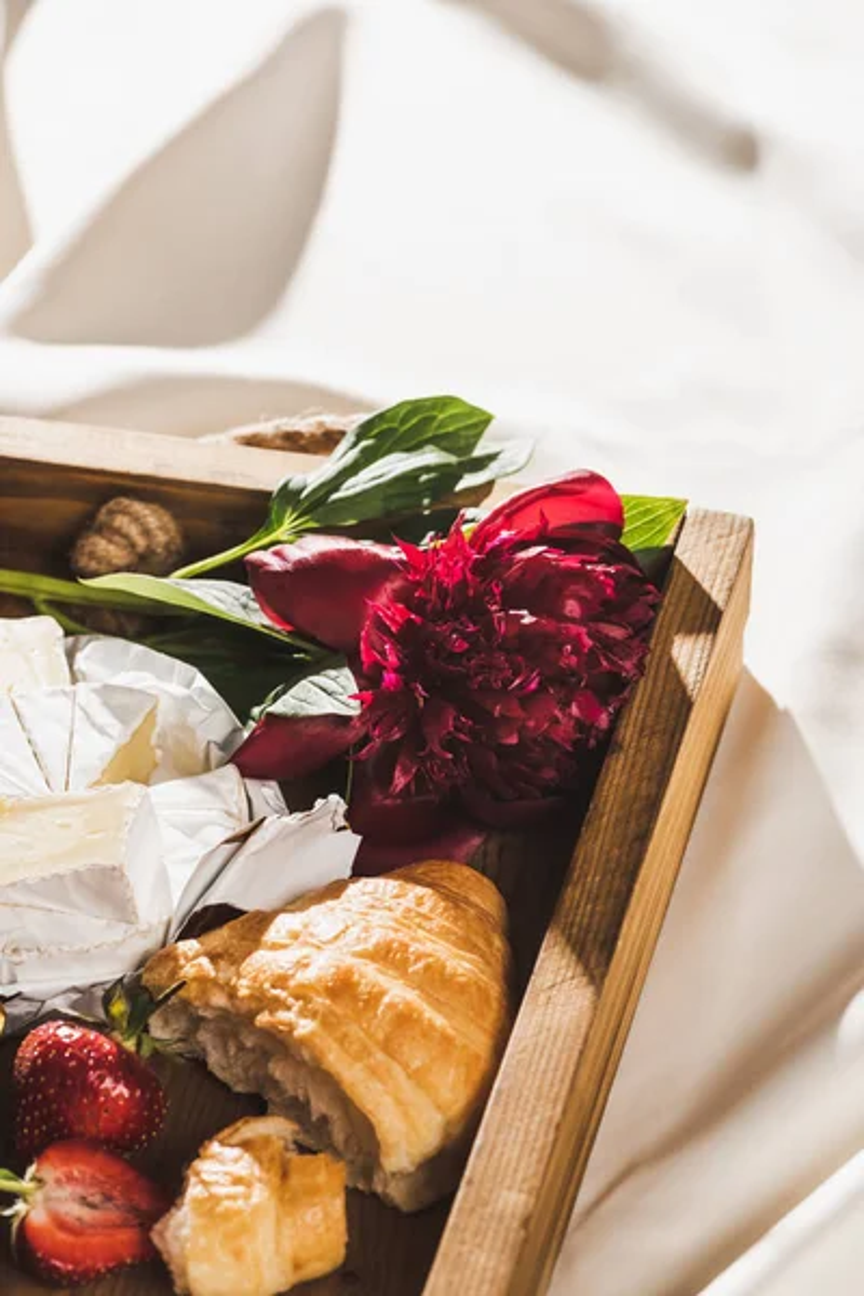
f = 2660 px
Please compare the green leaf at pixel (x=383, y=474) and the croissant flaky crust at pixel (x=357, y=1018) and say which is nearer to the camera.
=> The croissant flaky crust.
Please compare the strawberry at pixel (x=89, y=1081) and pixel (x=582, y=201) and say which is nearer to the camera.
=> The strawberry at pixel (x=89, y=1081).
Please compare the red peony flower and pixel (x=340, y=355) and say which is nearer to the camera.
=> The red peony flower.
Please compare the cheese wedge at pixel (x=111, y=737) and pixel (x=409, y=230) and say which is nearer to the camera.
=> The cheese wedge at pixel (x=111, y=737).
Find the real distance, not the image one, between the red peony flower at pixel (x=465, y=659) and the strawberry at pixel (x=89, y=1081). Report lengths in inches.
=> Around 5.5 inches.
What distance is pixel (x=504, y=545) from the camera at? Report lengths in inches.
=> Around 27.0 inches.
